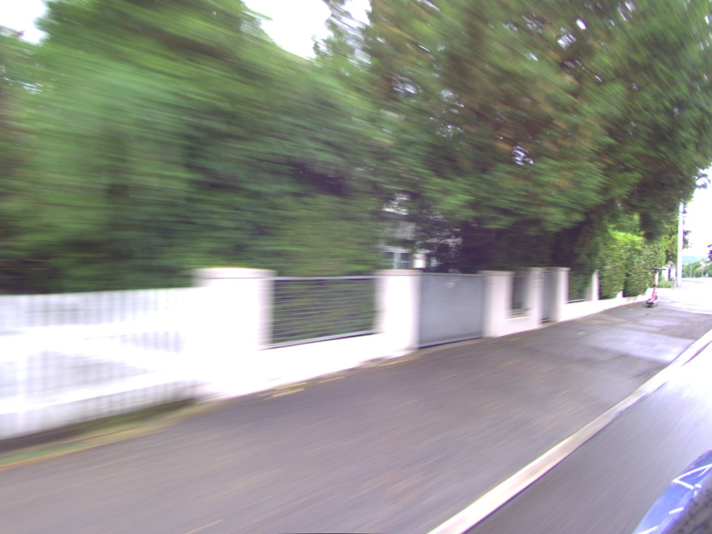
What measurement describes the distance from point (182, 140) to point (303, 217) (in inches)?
67.6

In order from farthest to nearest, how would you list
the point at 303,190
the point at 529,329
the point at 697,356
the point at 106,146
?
the point at 529,329 → the point at 697,356 → the point at 303,190 → the point at 106,146

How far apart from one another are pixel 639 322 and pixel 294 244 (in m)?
9.35

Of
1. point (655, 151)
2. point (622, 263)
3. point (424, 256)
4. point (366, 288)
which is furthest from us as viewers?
point (622, 263)

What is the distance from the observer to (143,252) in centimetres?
465

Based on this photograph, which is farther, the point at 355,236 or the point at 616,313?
the point at 616,313

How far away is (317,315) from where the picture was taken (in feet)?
17.5

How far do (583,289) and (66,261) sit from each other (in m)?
11.9

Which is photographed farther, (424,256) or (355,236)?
(424,256)

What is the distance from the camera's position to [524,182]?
617cm

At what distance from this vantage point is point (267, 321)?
4.96 meters

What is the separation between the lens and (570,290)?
11.1 m

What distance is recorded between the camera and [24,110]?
2.96 metres

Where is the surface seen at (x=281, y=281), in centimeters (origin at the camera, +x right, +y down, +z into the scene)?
(-85, 16, 494)

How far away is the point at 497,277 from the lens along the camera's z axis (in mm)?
8203

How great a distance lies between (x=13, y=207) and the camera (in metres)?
7.48

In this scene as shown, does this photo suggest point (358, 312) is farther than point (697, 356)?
No

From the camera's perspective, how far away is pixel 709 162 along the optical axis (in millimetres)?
7166

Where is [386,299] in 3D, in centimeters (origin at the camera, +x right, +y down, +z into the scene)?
(41, 44, 619)

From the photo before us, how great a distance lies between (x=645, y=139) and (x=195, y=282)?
6750 mm

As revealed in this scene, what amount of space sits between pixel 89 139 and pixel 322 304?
10.1ft

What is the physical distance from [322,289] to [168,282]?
175 cm

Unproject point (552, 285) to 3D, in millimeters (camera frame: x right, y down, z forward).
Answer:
(4509, 416, 10417)
